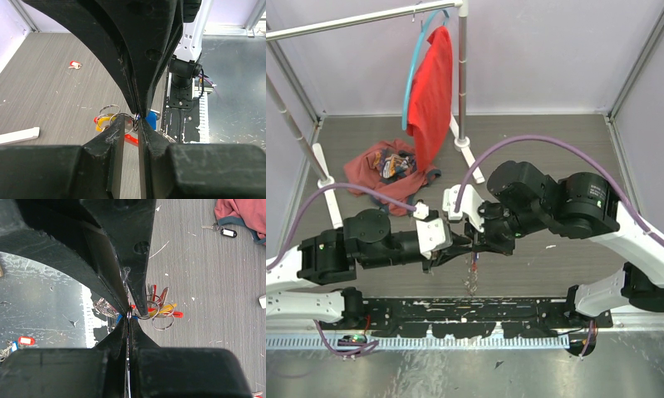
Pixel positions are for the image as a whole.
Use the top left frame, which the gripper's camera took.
Operator: Camera-to-surface at [68, 125] range in inches?
Robot: 20.9 in
Operator: Answer this for the image: the surface at [219, 95] closer to the camera than the surface at [40, 49]? Yes or no?
Robot: yes
Operator: If I'm looking through this camera, how far away is the red-tagged key at [74, 64] in inches?
Robot: 26.0 in
Operator: How far off is the surface at [33, 112] from whoever took this picture in inches?
Robot: 22.6 in
Operator: Check whether the surface at [241, 10] lies at a greater depth than the surface at [121, 75]. Yes or no?
Robot: yes
